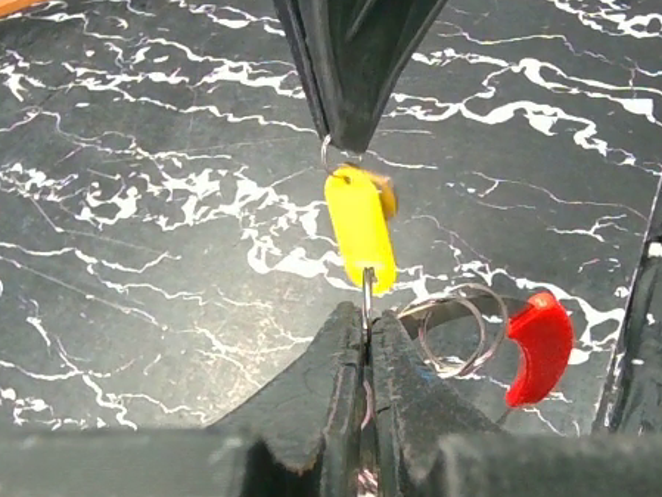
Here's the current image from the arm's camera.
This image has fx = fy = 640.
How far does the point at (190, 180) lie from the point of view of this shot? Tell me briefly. The depth is 435 millimetres.
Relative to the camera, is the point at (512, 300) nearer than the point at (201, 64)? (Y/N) Y
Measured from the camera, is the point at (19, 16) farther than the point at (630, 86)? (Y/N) Y
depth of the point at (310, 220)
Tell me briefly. Around 397 millimetres.
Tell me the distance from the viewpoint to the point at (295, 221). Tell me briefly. I'd estimate 400 millimetres.
